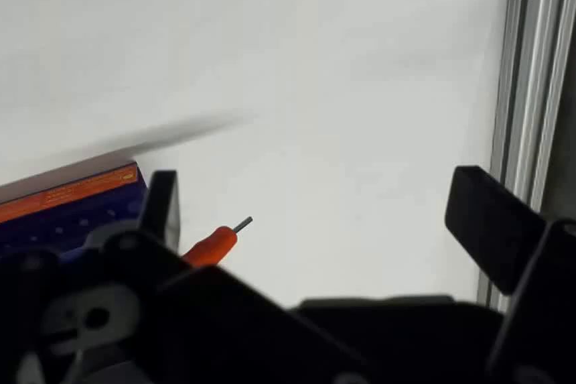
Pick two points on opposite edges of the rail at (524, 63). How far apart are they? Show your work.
Physical size ≈ 6.7 cm
Edge pixels: (501, 59), (564, 71)
Size in pixels = √((564 - 501)² + (71 - 59)²) = 64 px
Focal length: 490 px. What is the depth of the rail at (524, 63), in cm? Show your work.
Distance from the camera = focal length · physical size / size in pixels = 490 · 6.7 / 64 = 51.3 cm
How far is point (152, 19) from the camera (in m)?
0.416
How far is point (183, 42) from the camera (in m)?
0.434
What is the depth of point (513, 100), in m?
0.570
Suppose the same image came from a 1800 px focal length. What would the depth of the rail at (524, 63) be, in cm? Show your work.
Distance from the camera = focal length · physical size / size in pixels = 1800 · 6.7 / 64 = 188.4 cm
